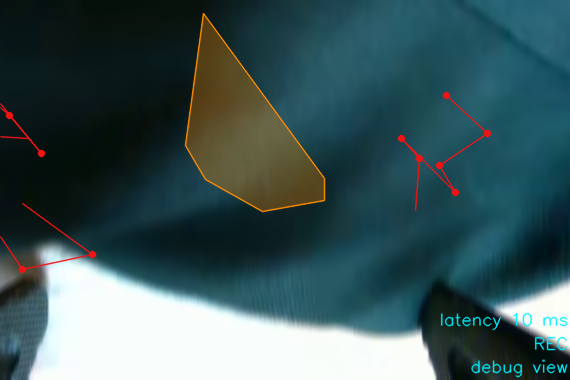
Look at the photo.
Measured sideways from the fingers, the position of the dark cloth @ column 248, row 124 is 0.3 centimeters right.
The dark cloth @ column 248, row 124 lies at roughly 7.8 centimeters from the camera.
